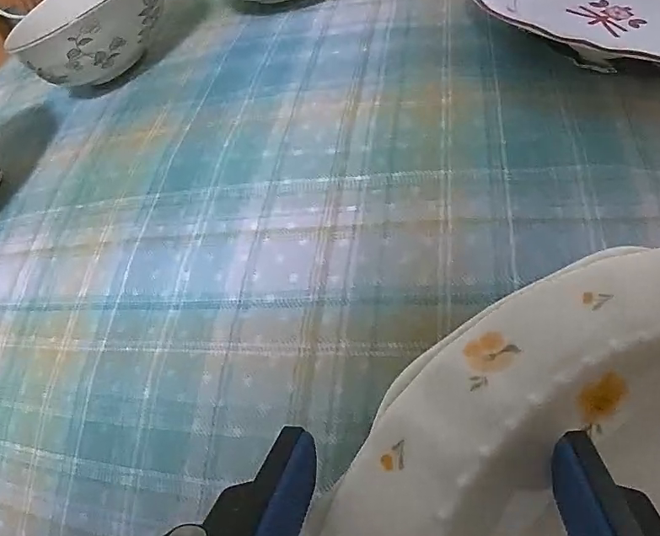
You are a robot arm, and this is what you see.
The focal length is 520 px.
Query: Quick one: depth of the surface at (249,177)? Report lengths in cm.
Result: ~23.6cm
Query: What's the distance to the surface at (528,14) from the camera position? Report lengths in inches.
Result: ~10.3in
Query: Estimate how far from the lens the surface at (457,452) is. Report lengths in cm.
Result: ~10.4cm
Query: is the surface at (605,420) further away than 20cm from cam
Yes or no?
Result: no
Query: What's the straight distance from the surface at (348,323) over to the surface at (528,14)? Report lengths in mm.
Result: ~215mm
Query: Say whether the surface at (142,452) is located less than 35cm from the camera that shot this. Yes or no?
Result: yes
